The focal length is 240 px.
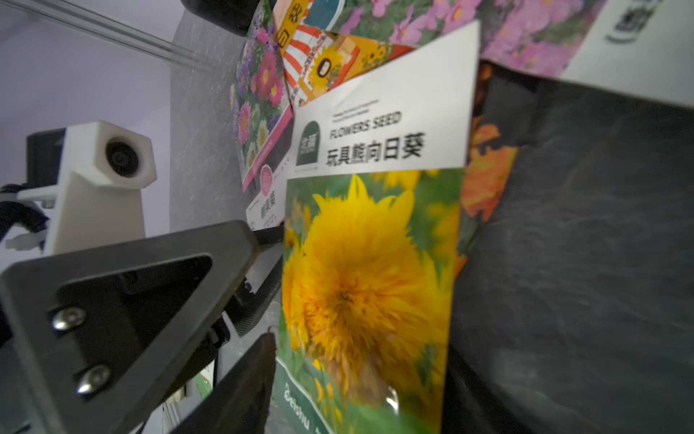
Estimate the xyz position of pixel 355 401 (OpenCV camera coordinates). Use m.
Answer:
(0.003, 0.068, 0.094)

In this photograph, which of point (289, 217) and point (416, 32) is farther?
point (289, 217)

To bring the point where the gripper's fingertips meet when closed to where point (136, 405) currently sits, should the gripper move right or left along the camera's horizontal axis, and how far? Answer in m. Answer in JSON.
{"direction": "left", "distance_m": 0.066}

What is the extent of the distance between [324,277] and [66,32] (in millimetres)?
713

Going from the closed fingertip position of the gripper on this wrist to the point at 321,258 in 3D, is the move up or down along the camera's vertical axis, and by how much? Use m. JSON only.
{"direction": "up", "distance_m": 0.031}

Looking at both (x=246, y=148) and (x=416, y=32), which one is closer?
(x=416, y=32)

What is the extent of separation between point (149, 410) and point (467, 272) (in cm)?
11.6

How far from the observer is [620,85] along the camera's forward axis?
0.197ft

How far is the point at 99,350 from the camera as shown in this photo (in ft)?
0.25

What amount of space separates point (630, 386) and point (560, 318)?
1.8 cm

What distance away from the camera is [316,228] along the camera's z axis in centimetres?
11.5

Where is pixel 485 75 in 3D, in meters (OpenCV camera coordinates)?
(0.046, -0.042, 0.080)

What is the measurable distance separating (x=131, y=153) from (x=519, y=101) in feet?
0.55

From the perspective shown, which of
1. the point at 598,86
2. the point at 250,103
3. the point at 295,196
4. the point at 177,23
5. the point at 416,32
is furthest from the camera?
the point at 177,23

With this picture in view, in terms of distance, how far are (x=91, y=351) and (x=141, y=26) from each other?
0.69 metres

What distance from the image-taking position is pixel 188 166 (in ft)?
1.31

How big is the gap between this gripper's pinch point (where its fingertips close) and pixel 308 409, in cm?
4.8

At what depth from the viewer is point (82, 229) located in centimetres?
9.9

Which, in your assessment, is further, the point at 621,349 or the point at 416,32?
the point at 416,32

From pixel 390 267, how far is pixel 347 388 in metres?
0.05

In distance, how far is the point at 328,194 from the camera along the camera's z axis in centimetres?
11.0

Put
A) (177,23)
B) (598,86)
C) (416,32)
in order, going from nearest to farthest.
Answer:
(598,86), (416,32), (177,23)

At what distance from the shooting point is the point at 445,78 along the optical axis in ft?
0.27

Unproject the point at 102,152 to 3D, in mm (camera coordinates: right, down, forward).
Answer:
(-107, -24, 106)

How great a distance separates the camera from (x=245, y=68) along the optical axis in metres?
0.23

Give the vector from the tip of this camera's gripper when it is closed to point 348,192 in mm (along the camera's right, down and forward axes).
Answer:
(0, -58, 6)

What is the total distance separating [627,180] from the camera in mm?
62
